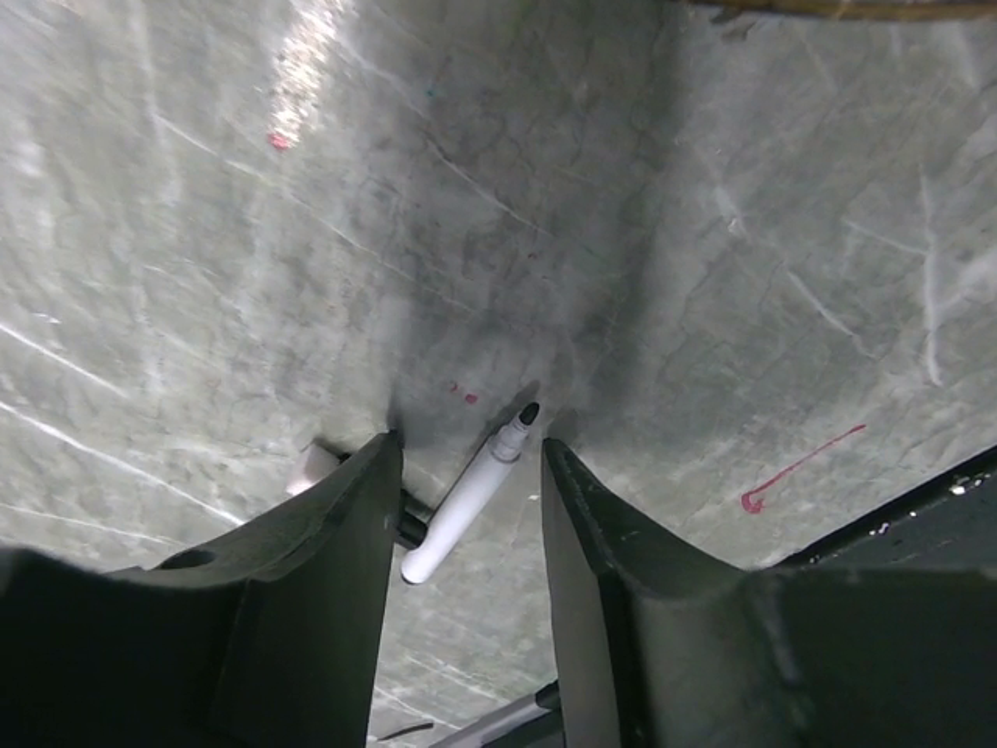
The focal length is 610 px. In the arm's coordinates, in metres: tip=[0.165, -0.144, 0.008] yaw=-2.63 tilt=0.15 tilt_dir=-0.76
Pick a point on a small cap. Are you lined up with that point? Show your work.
Small cap: at (531, 412)
Where the gripper would land: (473, 440)
Offset right in the image ≈ 0.014 m
Offset up in the image ≈ 0.014 m
Image right, in the arm's axes = (cos(yaw), sin(yaw)) = (cos(-2.63), sin(-2.63)) = (-0.872, -0.490)
Image up, in the arm's axes = (-sin(yaw), cos(yaw)) = (0.490, -0.872)
Move = offset right * image right + offset up * image up = 0.014 * (-0.872, -0.490) + 0.014 * (0.490, -0.872) = (-0.005, -0.019) m
New position = tip + move = (0.165, -0.144) + (-0.005, -0.019) = (0.160, -0.163) m
Distance to move = sqrt((-0.005)^2 + (-0.019)^2) = 0.01965 m
Lined up (within 0.02 m)? 0.01965 < 0.02, so yes
